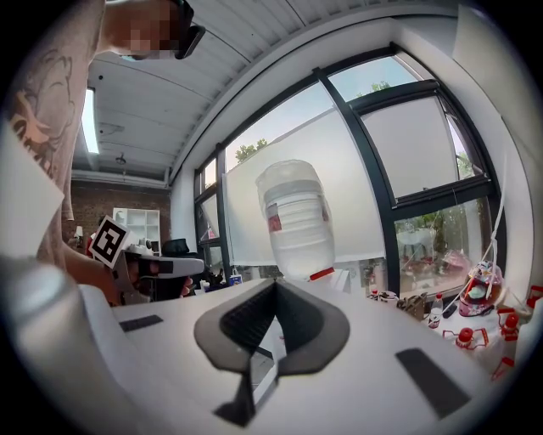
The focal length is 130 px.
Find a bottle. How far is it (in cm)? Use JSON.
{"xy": [297, 216], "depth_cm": 42.3}
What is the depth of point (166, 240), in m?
2.37
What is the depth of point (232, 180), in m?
1.61
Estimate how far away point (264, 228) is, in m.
1.26
